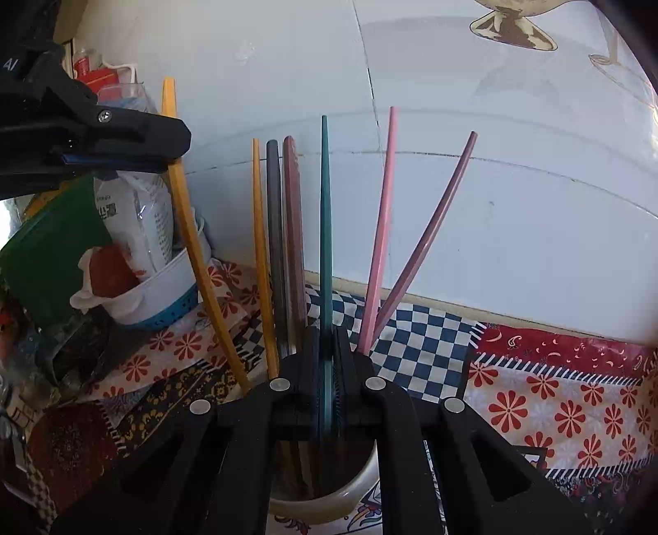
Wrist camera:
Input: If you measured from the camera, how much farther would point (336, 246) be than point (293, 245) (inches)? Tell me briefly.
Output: 4.5 inches, approximately.
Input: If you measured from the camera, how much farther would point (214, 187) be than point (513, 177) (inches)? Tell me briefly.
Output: 6.4 inches, approximately.
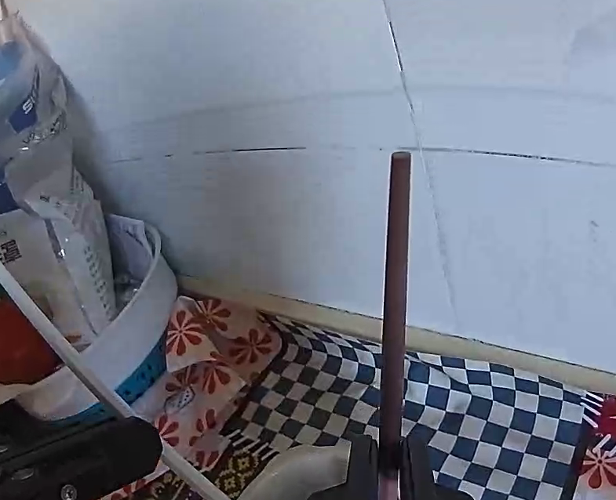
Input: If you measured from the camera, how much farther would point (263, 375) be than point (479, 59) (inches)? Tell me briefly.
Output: 8.0 inches, approximately.
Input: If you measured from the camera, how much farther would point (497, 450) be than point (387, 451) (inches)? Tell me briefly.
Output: 5.4 inches, approximately.
